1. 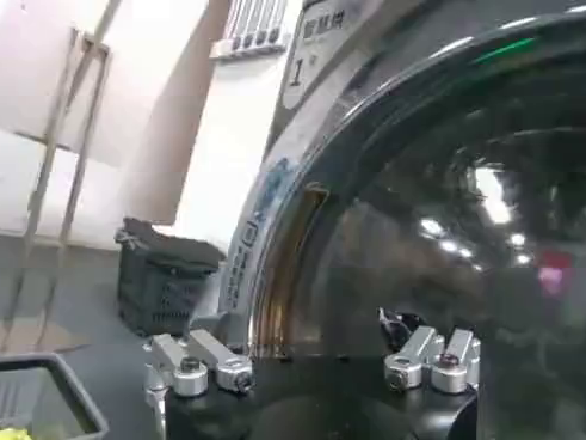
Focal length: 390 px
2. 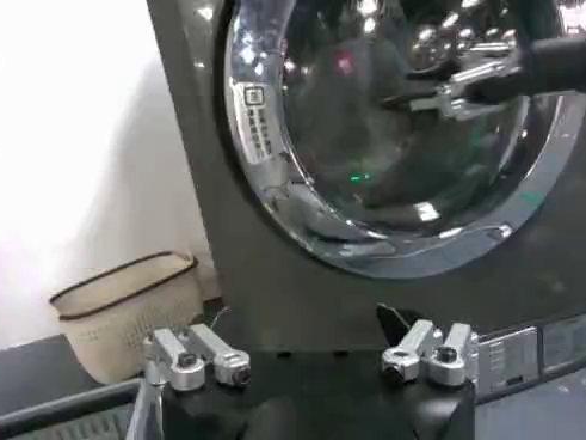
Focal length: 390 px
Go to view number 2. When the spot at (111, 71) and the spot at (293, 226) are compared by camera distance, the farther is the spot at (111, 71).
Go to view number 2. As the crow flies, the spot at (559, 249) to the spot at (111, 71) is 1.3 metres.
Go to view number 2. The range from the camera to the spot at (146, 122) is 1.4 metres.
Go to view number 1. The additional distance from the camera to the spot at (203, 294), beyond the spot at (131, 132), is 0.4 metres.
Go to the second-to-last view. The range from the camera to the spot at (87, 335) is 1.6 metres.
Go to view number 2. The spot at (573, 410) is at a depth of 0.6 metres.
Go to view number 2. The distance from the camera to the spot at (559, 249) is 0.7 metres.
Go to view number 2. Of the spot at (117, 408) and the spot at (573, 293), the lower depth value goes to the spot at (117, 408).
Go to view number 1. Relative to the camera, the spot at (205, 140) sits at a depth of 2.0 metres.
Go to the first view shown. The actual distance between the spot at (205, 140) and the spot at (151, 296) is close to 0.8 metres.
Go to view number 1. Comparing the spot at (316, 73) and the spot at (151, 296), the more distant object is the spot at (151, 296).
